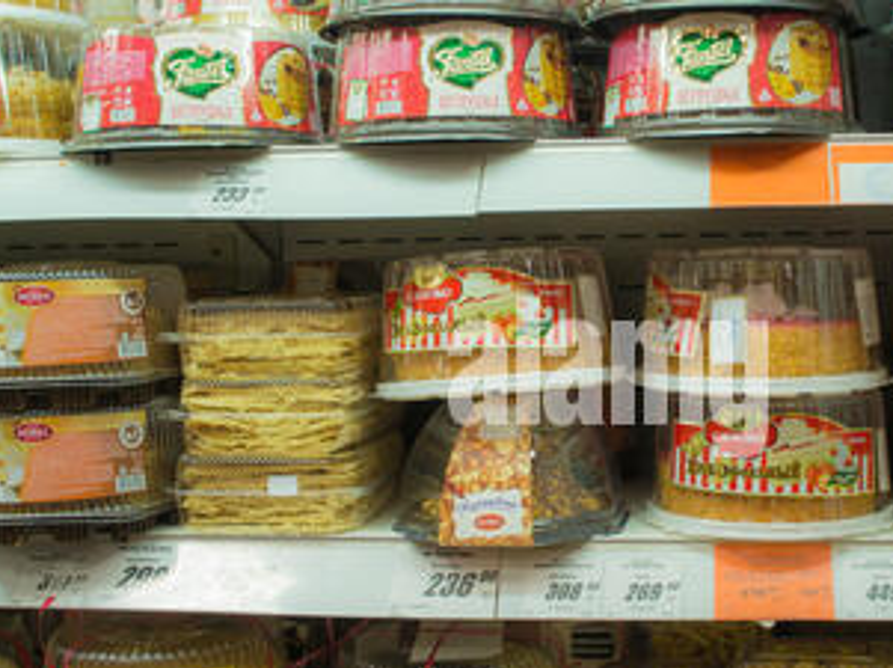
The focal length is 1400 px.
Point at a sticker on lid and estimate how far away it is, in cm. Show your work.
Position in the image: (455, 72)
Endpoints: (339, 78), (568, 72)
Apparent size = sqrt((568 - 339)^2 + (78 - 72)^2) = 229 px
Actual size: about 19.6 cm
Depth = focal length * actual size / apparent size = 1400 * 19.6 / 229 = 119.8 cm
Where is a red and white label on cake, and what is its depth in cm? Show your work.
Position in the image: (725, 66)
Endpoints: (609, 72), (838, 60)
Apparent size = sqrt((838 - 609)^2 + (72 - 60)^2) = 229 px
Actual size: about 19.3 cm
Depth = focal length * actual size / apparent size = 1400 * 19.3 / 229 = 118.0 cm
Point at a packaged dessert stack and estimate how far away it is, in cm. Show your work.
Position in the image: (502, 396)
Endpoints: (485, 250), (520, 544)
Apparent size = sqrt((520 - 485)^2 + (544 - 250)^2) = 296 px
Actual size: about 26.6 cm
Depth = focal length * actual size / apparent size = 1400 * 26.6 / 296 = 125.8 cm
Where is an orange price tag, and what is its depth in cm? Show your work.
Position in the image: (769, 173)
Endpoints: (710, 176), (829, 173)
Apparent size = sqrt((829 - 710)^2 + (176 - 173)^2) = 119 px
Actual size: about 10.1 cm
Depth = focal length * actual size / apparent size = 1400 * 10.1 / 119 = 118.8 cm
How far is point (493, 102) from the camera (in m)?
1.195
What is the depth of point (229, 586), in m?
1.262
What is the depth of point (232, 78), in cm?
122.2
